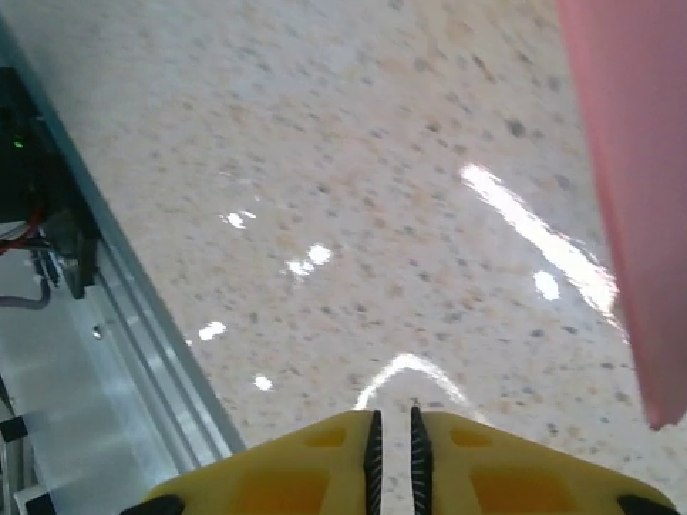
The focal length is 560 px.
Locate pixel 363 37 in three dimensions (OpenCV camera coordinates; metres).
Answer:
(0.005, -0.058, 0.144)

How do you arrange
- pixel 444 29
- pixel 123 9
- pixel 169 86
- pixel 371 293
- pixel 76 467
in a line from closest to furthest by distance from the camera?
pixel 444 29, pixel 371 293, pixel 169 86, pixel 123 9, pixel 76 467

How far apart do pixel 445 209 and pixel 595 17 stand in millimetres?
54

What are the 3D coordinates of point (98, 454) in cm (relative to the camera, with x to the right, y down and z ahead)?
(-19.7, 15.9, 47.3)

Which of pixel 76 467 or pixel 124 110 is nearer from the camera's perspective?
pixel 124 110

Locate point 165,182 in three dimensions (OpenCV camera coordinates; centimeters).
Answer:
(-8.2, -3.5, 26.2)

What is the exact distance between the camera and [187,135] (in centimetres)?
23.6

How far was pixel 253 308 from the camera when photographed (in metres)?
0.220

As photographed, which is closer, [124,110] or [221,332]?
[221,332]

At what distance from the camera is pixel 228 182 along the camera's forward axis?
21.6cm

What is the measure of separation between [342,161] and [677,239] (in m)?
0.093

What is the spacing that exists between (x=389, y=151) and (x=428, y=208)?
19 millimetres

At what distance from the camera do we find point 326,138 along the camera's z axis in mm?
164

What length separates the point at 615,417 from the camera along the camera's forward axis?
11.0cm

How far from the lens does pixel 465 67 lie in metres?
0.121

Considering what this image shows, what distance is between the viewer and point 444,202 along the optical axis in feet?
0.439

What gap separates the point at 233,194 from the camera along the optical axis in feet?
0.702

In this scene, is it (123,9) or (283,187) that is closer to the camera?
(283,187)

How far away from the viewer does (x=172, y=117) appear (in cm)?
24.3

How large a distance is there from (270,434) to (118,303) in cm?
17.0

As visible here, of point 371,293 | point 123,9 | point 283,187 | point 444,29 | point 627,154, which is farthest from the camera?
point 123,9

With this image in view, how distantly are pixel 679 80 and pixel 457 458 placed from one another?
0.233ft

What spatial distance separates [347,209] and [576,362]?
77 millimetres
